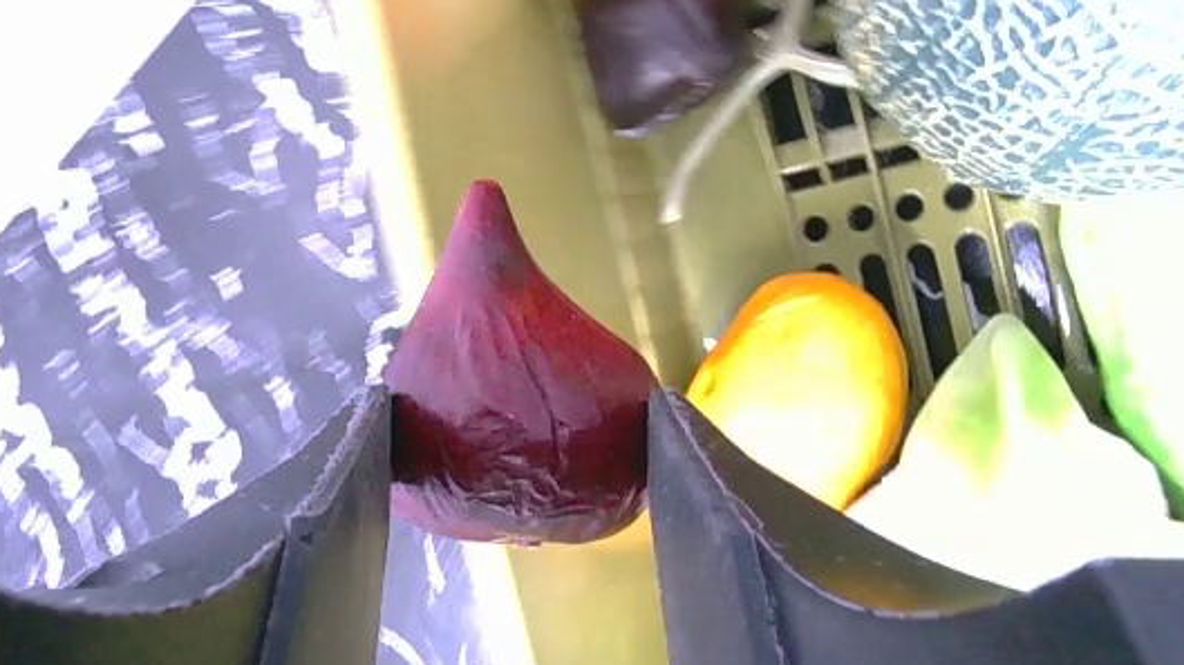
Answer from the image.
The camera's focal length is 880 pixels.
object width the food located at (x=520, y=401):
0.042 m
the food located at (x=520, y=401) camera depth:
0.134 m
